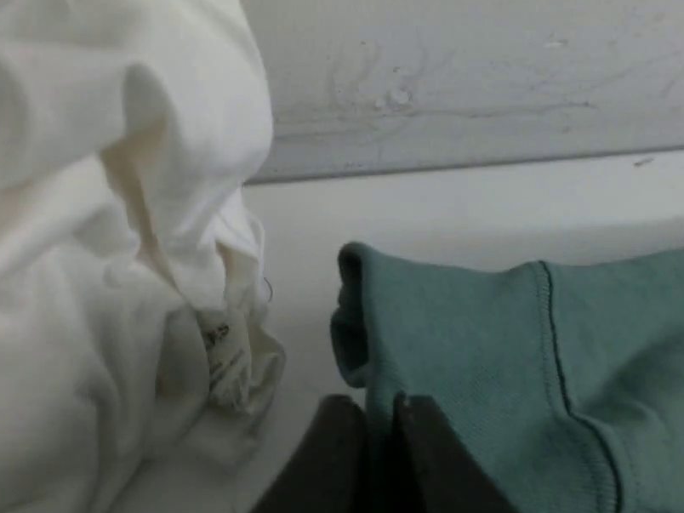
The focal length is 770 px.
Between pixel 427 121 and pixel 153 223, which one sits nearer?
pixel 153 223

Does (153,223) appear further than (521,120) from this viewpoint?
No

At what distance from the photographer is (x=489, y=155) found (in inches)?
11.16

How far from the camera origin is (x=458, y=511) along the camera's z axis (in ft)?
0.267

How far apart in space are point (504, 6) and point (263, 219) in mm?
101

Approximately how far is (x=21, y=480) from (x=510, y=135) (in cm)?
19.7

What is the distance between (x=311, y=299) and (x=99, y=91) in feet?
0.365

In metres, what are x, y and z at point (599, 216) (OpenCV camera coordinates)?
(0.088, -0.014, 0.261)

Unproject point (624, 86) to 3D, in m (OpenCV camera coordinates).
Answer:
(0.099, -0.060, 0.270)

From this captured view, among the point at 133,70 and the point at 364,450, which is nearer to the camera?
the point at 364,450

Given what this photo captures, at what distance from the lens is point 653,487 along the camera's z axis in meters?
0.190

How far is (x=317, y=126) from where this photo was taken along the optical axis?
0.876 ft

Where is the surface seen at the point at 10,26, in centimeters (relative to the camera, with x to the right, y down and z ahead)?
(-6.1, -4.2, 14.4)

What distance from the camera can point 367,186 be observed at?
0.263 meters

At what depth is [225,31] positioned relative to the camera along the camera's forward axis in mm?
162

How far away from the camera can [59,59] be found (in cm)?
13.5

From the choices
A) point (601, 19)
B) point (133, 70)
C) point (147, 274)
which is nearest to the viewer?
point (133, 70)

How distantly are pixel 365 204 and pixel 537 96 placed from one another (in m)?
0.072

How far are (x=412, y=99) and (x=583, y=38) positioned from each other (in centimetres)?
5.9

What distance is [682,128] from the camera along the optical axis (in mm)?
291

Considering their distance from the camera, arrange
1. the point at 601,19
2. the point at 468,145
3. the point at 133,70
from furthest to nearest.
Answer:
the point at 468,145
the point at 601,19
the point at 133,70

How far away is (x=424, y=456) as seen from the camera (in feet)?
0.309

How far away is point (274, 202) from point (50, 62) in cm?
12.7
